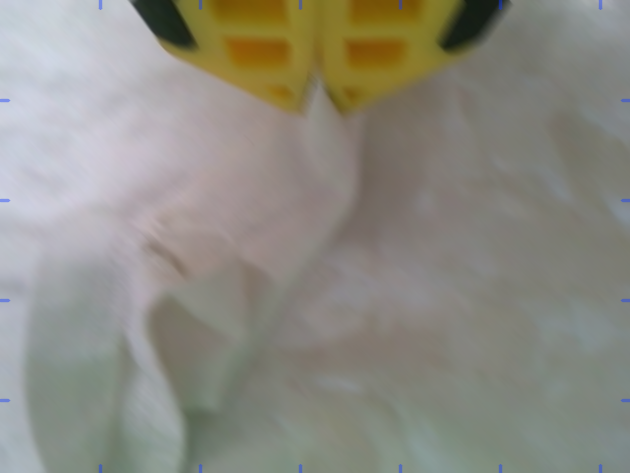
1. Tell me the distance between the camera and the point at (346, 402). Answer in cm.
11.0 cm
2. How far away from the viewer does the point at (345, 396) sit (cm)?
11.0 cm
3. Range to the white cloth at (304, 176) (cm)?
10.3 cm
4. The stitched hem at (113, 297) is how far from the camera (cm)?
11.3 cm
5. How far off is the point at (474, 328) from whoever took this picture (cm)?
10.2 cm
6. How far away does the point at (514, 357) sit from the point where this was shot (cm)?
10.0 cm
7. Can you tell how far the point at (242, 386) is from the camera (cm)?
11.6 cm
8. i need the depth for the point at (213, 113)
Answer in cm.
10.9 cm
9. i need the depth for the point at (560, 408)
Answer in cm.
9.9 cm
